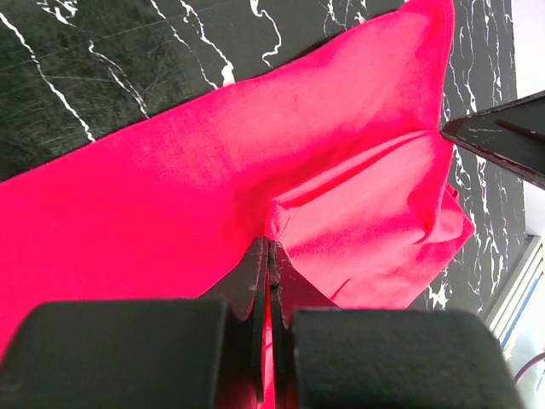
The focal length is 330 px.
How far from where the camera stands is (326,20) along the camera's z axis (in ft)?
0.660

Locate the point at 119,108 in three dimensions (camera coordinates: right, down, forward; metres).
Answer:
(-0.064, -0.041, 0.137)

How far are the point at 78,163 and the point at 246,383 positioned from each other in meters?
0.107

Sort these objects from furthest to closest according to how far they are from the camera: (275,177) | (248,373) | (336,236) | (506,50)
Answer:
(506,50) → (336,236) → (275,177) → (248,373)

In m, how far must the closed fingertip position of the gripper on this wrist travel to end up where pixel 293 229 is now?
0.033

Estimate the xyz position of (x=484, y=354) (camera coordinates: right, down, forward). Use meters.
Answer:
(0.020, 0.014, 0.031)

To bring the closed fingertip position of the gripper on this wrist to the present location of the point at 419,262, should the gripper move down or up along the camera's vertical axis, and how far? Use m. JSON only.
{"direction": "down", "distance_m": 0.027}

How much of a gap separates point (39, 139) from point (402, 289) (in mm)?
263

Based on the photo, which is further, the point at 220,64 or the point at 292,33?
the point at 292,33

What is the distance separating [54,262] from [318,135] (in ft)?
0.462

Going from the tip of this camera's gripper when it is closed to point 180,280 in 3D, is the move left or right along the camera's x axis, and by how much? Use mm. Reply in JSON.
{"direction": "left", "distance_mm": 41}

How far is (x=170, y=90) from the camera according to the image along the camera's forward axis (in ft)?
0.489

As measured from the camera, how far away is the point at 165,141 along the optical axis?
5.62 inches

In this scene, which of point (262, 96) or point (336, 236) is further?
point (336, 236)

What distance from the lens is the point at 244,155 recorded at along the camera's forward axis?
165 mm

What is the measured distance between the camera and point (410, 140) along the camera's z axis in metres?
0.226

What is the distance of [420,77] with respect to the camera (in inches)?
9.29

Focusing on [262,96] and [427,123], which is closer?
[262,96]

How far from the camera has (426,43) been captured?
22.9 cm

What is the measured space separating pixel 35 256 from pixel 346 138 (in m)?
0.169

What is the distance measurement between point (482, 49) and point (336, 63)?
0.804ft

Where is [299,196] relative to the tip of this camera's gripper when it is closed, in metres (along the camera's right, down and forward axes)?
(0.016, -0.025, 0.030)

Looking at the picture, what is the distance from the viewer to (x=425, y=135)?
0.765 feet

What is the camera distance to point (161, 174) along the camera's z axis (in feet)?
0.469

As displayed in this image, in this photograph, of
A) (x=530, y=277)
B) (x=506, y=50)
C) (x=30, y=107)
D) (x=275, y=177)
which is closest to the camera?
(x=30, y=107)

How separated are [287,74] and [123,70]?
7.8 centimetres

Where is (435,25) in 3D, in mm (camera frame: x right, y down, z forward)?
(112, -125, 227)
